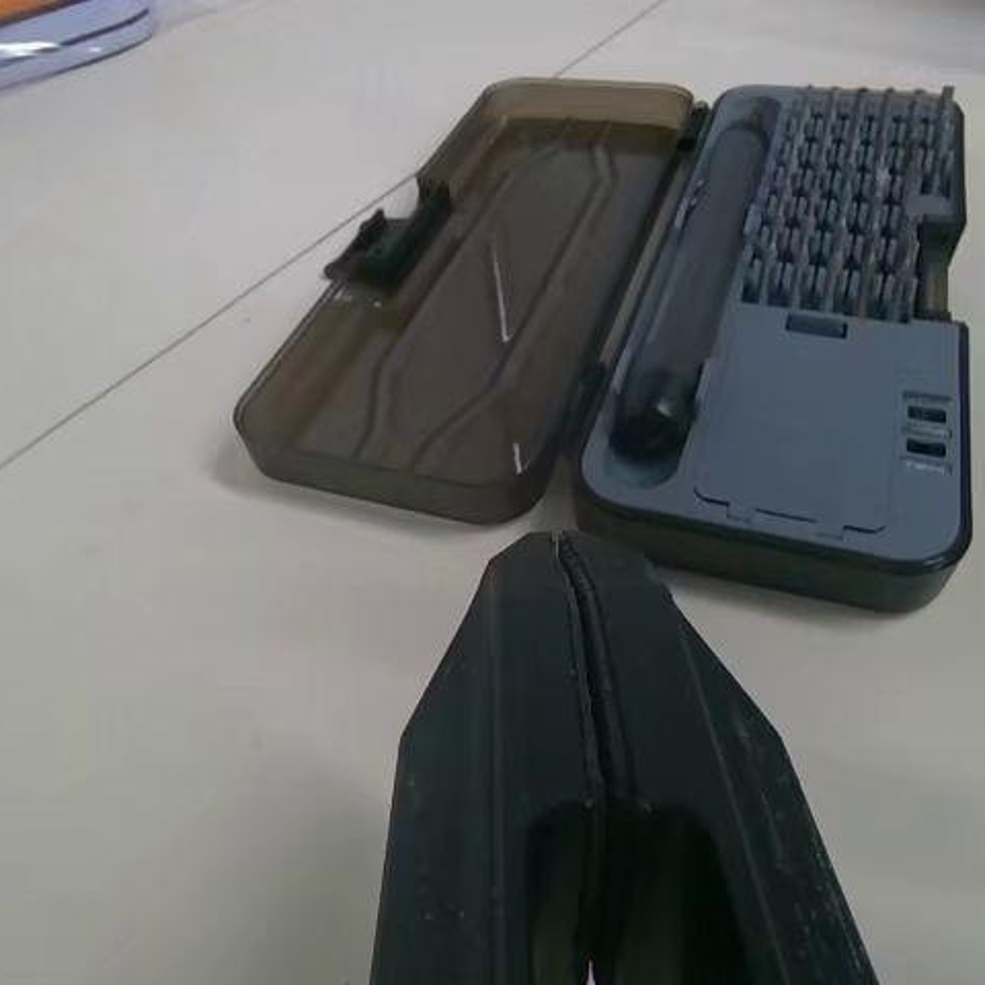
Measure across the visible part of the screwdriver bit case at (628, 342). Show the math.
Real span ≈ 18.0 cm
Opposite edges: (294, 334), (967, 352)
Span in pixels = √((967 - 294)² + (352 - 334)²) = 673 px
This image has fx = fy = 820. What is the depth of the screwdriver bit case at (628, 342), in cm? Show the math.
Depth = focal length · real span / span in pixels = 820 · 18.0 / 673 = 21.9 cm
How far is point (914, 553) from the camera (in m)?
0.161
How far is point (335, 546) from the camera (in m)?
0.208
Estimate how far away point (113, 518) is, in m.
0.225
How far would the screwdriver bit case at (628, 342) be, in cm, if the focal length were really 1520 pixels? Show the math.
Depth = focal length · real span / span in pixels = 1520 · 18.0 / 673 = 40.7 cm
